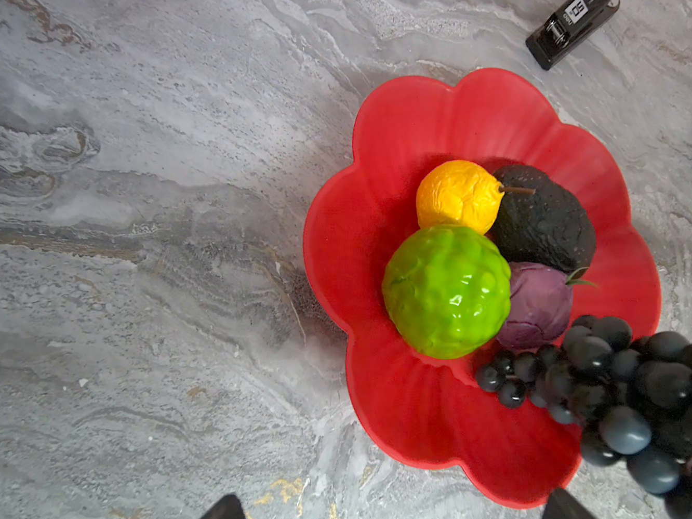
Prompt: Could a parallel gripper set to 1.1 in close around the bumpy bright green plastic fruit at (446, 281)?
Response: Nope

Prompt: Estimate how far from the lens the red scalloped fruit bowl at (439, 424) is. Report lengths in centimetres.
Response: About 20.6 cm.

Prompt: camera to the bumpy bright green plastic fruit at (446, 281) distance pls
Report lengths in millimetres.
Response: Maybe 179 mm.

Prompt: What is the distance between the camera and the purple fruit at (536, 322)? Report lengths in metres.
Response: 0.215 m from the camera.

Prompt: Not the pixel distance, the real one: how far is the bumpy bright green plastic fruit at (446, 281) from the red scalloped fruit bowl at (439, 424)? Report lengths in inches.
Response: I'd say 3.2 in.

